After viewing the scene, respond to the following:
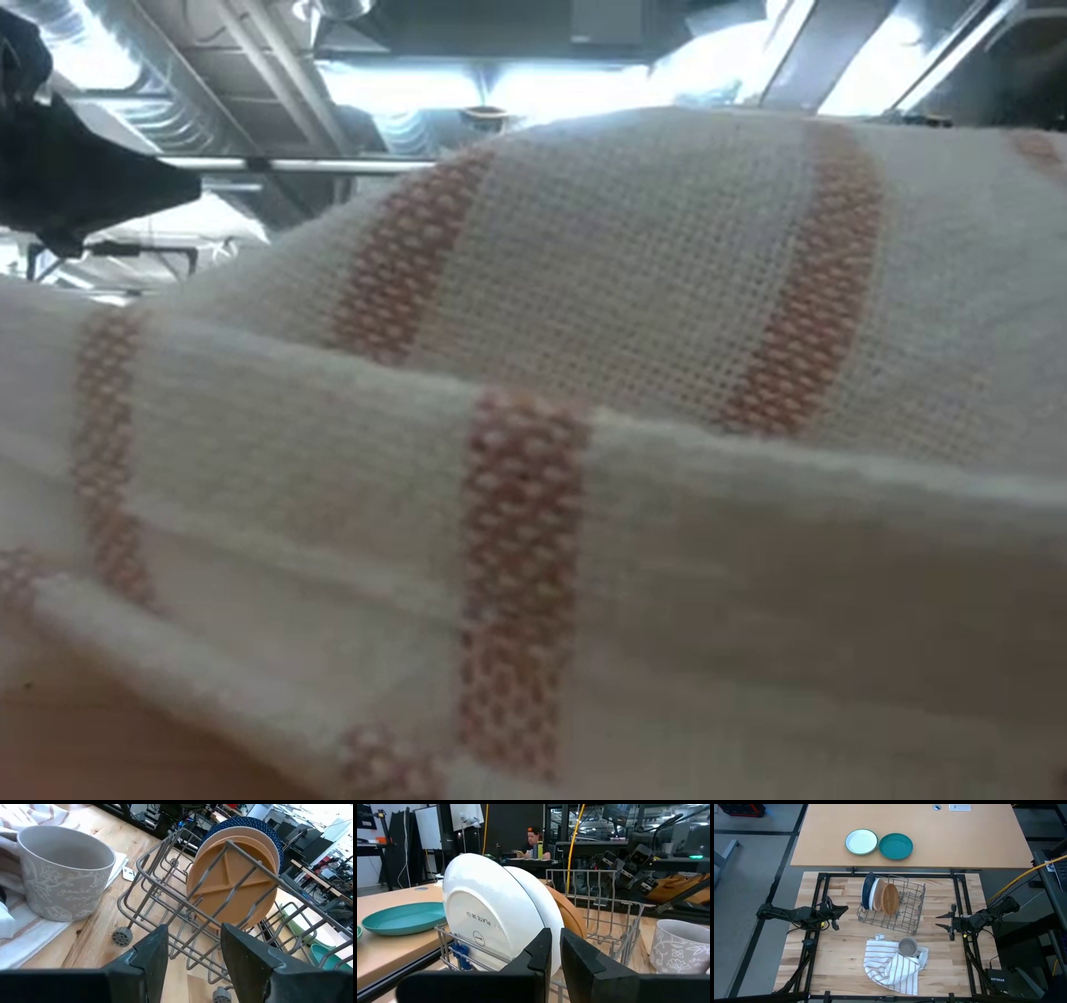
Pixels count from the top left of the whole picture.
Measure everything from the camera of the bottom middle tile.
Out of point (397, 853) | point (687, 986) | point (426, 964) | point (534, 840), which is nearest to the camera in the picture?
point (687, 986)

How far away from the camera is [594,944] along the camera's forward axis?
436 mm

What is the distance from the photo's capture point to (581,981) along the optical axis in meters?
0.068

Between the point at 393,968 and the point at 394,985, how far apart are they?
0.049 metres

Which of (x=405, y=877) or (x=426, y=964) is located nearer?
(x=426, y=964)

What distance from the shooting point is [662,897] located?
0.711 meters

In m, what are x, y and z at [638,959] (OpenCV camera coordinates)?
(0.222, 0.117, 0.382)

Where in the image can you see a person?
(533, 845)

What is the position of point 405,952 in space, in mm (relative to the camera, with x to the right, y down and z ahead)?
(-286, 104, 390)

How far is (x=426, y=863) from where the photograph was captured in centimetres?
334.3

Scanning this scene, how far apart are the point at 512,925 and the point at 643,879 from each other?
51.2 centimetres

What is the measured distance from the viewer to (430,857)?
3.264 m

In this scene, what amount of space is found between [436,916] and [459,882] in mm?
469

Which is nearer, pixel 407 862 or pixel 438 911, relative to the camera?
pixel 438 911

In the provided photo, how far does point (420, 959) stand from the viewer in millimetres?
385

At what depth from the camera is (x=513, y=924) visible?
0.650 ft

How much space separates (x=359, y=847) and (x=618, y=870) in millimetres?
3407

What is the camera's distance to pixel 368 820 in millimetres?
2744
